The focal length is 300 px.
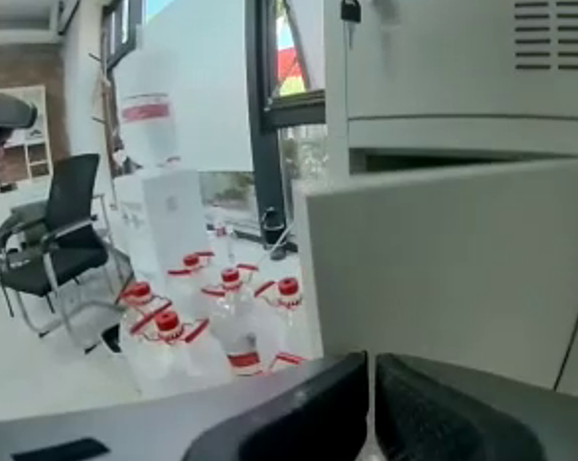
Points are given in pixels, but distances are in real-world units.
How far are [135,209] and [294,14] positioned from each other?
3.854 feet

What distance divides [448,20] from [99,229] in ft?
9.201

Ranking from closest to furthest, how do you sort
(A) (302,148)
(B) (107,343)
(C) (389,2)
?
(C) (389,2)
(B) (107,343)
(A) (302,148)

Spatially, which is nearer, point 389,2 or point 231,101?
point 389,2

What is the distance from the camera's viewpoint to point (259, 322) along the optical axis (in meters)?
0.997

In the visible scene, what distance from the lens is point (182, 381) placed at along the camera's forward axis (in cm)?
76.7

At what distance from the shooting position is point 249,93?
1426mm

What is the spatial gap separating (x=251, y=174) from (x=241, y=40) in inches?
29.56

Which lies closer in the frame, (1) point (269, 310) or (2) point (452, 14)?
(2) point (452, 14)

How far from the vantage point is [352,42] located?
0.939ft

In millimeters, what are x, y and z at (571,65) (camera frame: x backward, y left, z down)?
(-148, -220, -135)

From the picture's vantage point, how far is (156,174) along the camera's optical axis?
1.265 m

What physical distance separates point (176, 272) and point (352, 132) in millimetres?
1078

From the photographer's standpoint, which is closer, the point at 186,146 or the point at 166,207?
the point at 166,207

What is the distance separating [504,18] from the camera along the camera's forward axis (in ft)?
0.569

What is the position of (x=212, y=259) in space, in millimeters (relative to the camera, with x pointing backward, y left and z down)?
(-1390, 351, 130)

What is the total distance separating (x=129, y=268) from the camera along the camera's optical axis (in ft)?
8.458

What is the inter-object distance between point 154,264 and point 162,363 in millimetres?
621

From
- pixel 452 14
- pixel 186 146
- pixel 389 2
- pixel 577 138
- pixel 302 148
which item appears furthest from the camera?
pixel 186 146

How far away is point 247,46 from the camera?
134.2 centimetres

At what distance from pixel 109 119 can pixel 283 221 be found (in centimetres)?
148.4

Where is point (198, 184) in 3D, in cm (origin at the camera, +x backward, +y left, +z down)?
(-142.7, 43.3, -21.3)

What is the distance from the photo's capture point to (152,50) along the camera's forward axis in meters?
1.182
